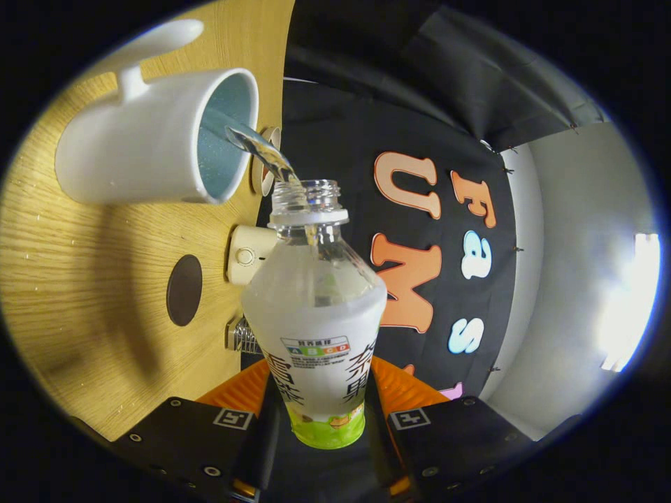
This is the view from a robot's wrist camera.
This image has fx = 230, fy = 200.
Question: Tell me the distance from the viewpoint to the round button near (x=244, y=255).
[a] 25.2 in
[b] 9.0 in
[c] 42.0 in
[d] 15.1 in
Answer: d

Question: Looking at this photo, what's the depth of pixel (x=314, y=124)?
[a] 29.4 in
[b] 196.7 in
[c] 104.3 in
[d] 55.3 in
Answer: a

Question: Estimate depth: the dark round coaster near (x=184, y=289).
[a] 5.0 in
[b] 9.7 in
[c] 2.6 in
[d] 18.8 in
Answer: b

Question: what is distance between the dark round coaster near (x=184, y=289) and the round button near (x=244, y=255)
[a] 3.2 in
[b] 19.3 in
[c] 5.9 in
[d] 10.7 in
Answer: c

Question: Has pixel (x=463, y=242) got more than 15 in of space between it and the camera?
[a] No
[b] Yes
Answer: b

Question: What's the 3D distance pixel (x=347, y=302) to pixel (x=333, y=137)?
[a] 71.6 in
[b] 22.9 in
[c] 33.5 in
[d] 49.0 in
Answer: c

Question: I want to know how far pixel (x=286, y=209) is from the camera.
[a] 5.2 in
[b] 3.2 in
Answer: b

